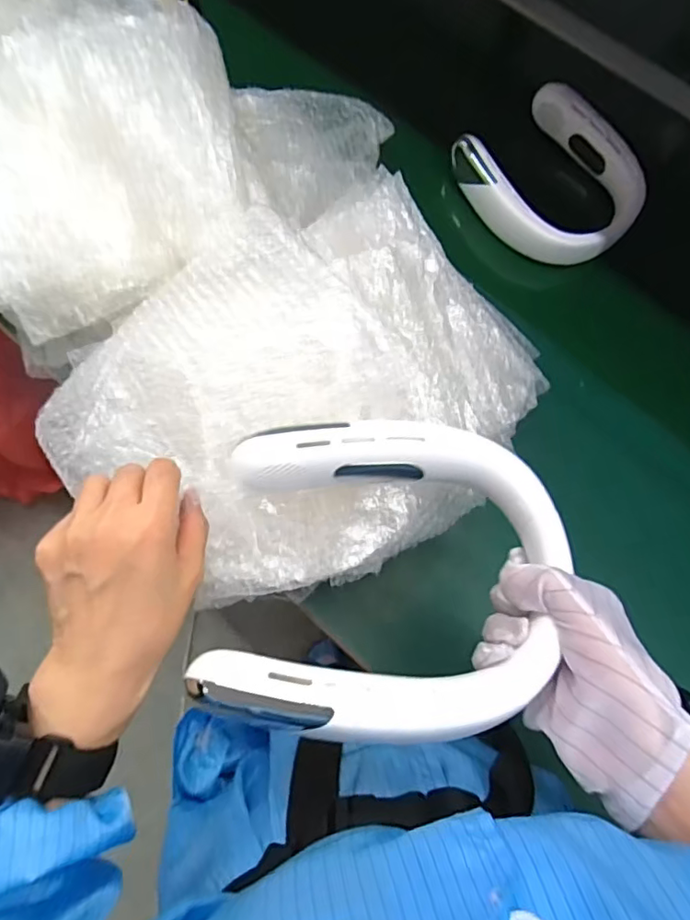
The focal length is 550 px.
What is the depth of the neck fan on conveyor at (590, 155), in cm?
63.5
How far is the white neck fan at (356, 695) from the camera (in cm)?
32.1
